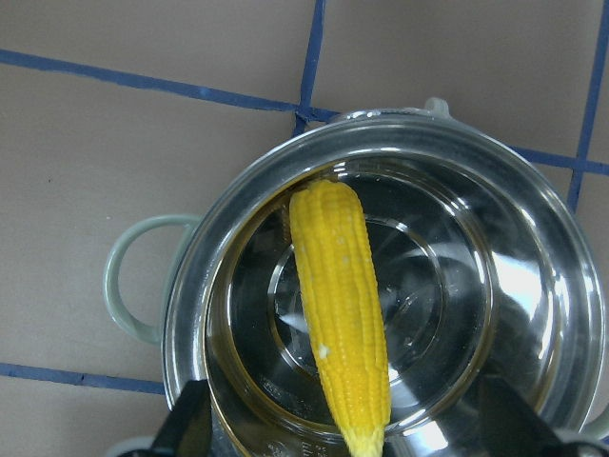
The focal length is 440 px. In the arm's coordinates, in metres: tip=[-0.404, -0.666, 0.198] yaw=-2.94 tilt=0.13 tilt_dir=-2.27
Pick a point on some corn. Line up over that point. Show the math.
Corn: at (341, 305)
Going straight down, the gripper lands at: (309, 318)
Offset right in the picture ≈ 0.019 m
Offset up in the picture ≈ 0.008 m
Picture right, in the arm's axes = (cos(yaw), sin(yaw)) = (cos(-2.94), sin(-2.94)) = (-0.980, -0.200)
Picture up, in the arm's axes = (-sin(yaw), cos(yaw)) = (0.200, -0.980)
Move = offset right × picture right + offset up × picture up = 0.019 × (-0.980, -0.200) + 0.008 × (0.200, -0.980) = (-0.017, -0.012) m
Goal = tip + move = (-0.404, -0.666) + (-0.017, -0.012) = (-0.421, -0.678) m
Distance to move = √((-0.017)² + (-0.012)²) = 0.021 m
Lined up before the move (within 0.02 m)? 0.021 ≥ 0.02, so no
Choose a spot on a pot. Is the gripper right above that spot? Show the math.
Pot: at (489, 288)
Going straight down, the gripper lands at: (309, 318)
Offset right in the picture ≈ 0.130 m
Offset up in the picture ≈ 0.009 m
Picture right, in the arm's axes = (cos(yaw), sin(yaw)) = (cos(-2.94), sin(-2.94)) = (-0.980, -0.200)
Picture up, in the arm's axes = (-sin(yaw), cos(yaw)) = (0.200, -0.980)
Move = offset right × picture right + offset up × picture up = 0.130 × (-0.980, -0.200) + 0.009 × (0.200, -0.980) = (-0.126, -0.035) m
Goal = tip + move = (-0.404, -0.666) + (-0.126, -0.035) = (-0.530, -0.701) m
Distance to move = √((-0.126)² + (-0.035)²) = 0.131 m
Lined up (within 0.02 m)? 0.131 ≥ 0.02, so no
